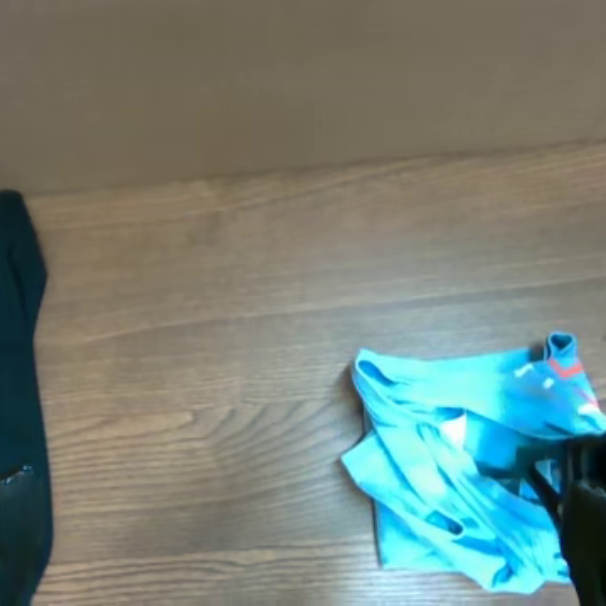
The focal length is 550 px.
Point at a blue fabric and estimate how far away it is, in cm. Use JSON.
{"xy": [467, 409], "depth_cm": 46.3}
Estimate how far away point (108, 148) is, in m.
0.529
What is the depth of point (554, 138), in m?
0.586
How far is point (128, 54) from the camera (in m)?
0.410
